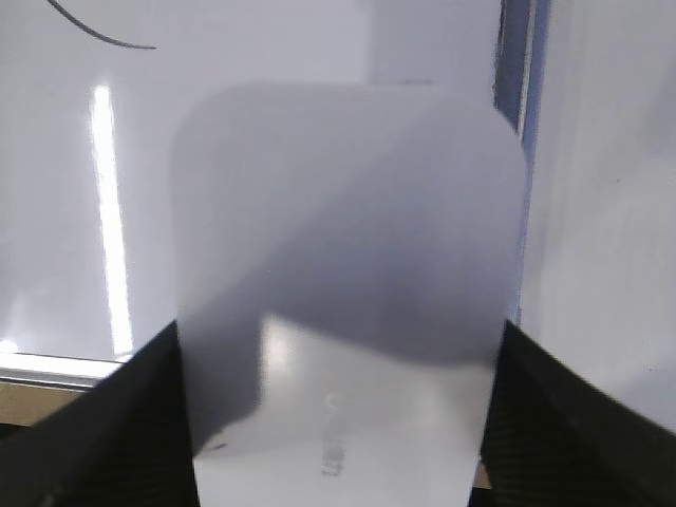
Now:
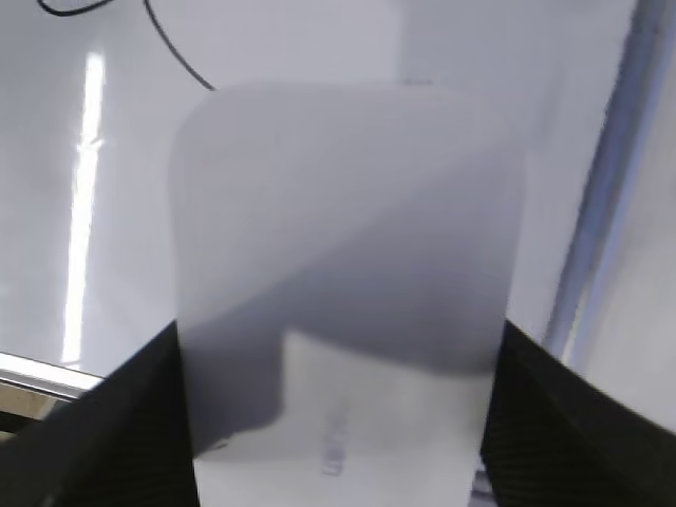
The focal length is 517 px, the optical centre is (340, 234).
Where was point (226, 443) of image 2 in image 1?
moved
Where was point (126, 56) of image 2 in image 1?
[18, 27]
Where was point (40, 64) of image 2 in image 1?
out of view
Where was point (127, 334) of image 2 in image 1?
[77, 316]
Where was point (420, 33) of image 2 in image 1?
out of view
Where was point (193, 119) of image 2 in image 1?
[94, 80]
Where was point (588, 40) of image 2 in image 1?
out of view
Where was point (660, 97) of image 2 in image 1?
out of view
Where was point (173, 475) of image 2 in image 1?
on the gripper
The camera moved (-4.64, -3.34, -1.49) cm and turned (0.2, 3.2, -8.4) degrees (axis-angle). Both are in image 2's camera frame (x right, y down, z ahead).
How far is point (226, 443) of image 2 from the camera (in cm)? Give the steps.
In image 1: it moved, so can't triangulate
Depth by eye ≈ 10.6 cm
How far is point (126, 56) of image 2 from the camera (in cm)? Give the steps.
In image 1: (18, 27)
Lens distortion: small
Without the rotation = (18, 27) rotated by (-0.2, -3.2, 8.4) degrees = (12, -27)
Shift in x = 12 − 126 = -114 px
Pixels from centre = 12 − 340 = -328 px
Depth = (focal length × move right − pixels from centre × move ahead) / shift = (517 × (-4.64) − (-328) × (-1.49)) / (-114) = (-2398.88 − 488.72) / (-114) = -2887.6 / (-114) = 25.3 cm
